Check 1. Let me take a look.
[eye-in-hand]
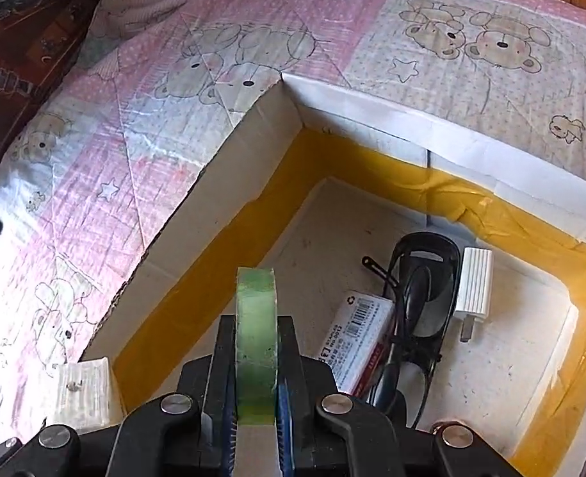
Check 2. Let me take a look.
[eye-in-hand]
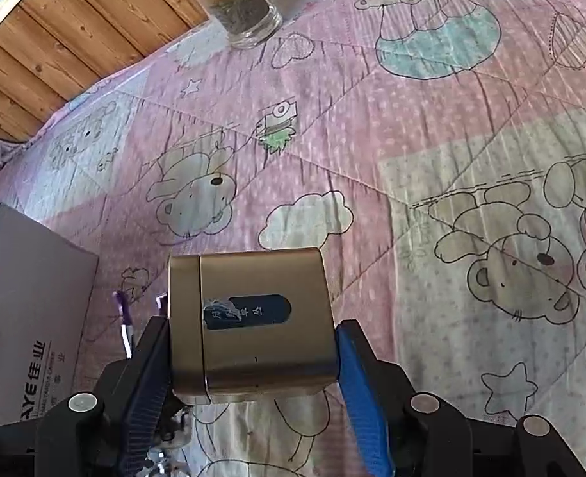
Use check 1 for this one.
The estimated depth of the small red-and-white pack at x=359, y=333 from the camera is 0.242m.
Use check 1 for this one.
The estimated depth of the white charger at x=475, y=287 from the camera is 0.225m.
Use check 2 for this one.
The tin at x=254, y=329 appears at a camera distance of 0.118m.
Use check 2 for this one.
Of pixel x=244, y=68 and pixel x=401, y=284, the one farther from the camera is pixel x=244, y=68.
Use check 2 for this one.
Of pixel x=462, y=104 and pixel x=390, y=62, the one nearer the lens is pixel x=462, y=104.
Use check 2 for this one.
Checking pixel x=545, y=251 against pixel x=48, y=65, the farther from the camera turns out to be pixel x=48, y=65.
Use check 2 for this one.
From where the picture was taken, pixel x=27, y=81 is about 0.533m away.
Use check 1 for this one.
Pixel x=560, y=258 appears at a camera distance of 0.198m.
